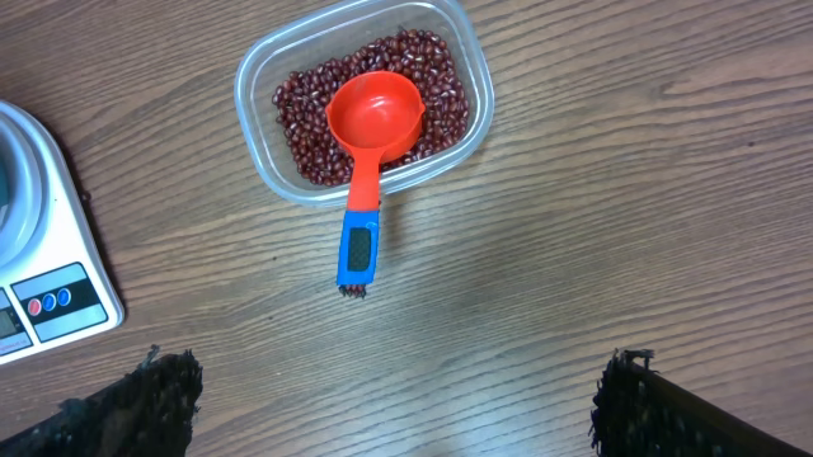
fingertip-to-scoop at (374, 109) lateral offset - 0.9 in to the left
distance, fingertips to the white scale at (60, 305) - 15.0 in
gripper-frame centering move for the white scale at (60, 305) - 11.4 in to the left, then 5.2 in down
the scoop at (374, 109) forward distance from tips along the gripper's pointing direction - 9.2 in
